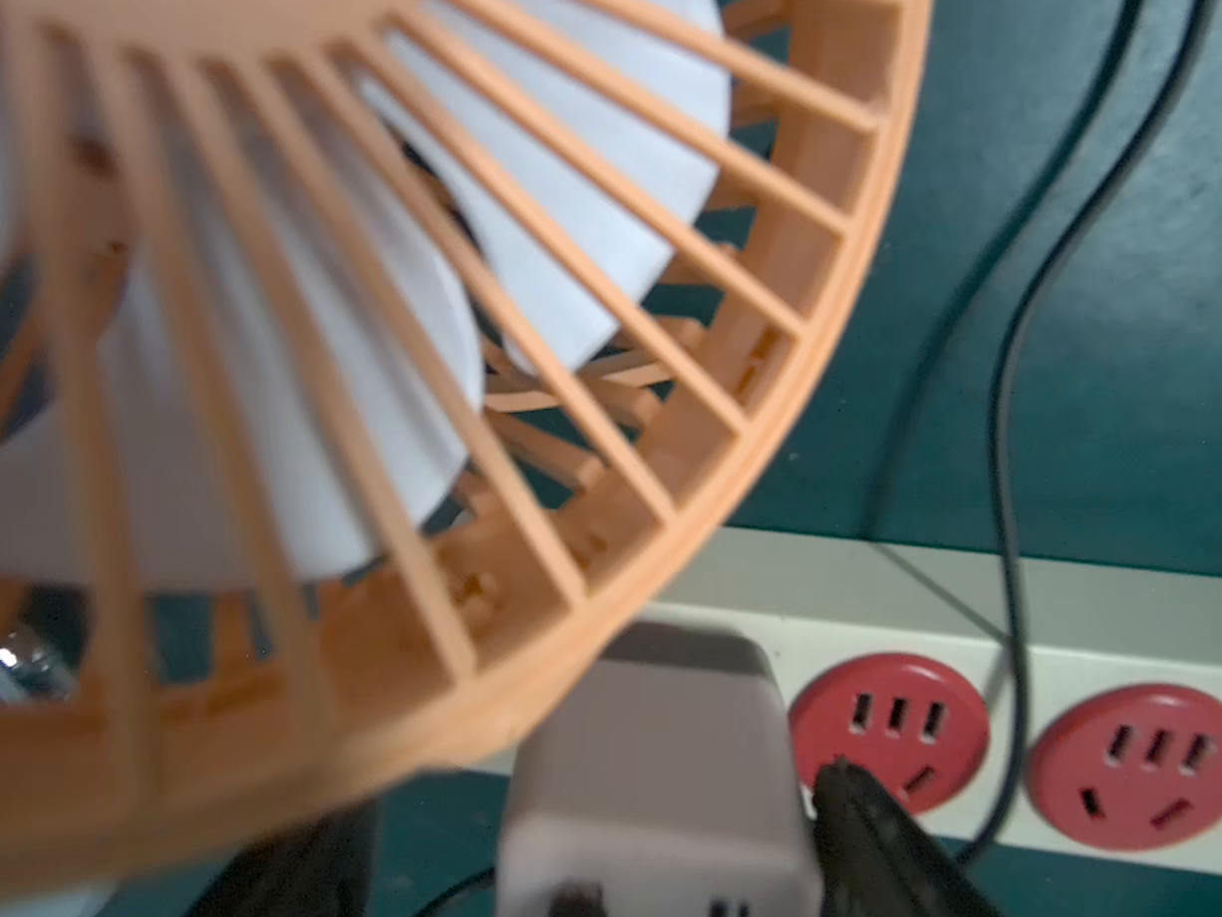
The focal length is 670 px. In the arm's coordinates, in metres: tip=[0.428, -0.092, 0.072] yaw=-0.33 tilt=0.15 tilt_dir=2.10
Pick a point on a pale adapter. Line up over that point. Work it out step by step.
Pale adapter: pixel (653, 831)
Spot straight below the gripper: (597, 798)
Gap right in the image ≈ 0.008 m
Gap up in the image ≈ 0.009 m (as if seen from straight overhead; perspective puts the point's pixel below the landing spot)
Image right, in the arm's axes = (cos(yaw), sin(yaw)) = (cos(-0.33), sin(-0.33)) = (0.946, -0.324)
Image up, in the arm's axes = (-sin(yaw), cos(yaw)) = (0.324, 0.946)
Move = gap right · image right + gap up · image up = 0.008 · (0.946, -0.324) + 0.009 · (0.324, 0.946) = (0.010, 0.006) m
Target = tip + move = (0.428, -0.092) + (0.010, 0.006) = (0.438, -0.086) m
Length of the move = √(0.010² + 0.006²) = 0.012 m
Lined up before moving (within 0.02 m)? 0.012 < 0.02, so yes
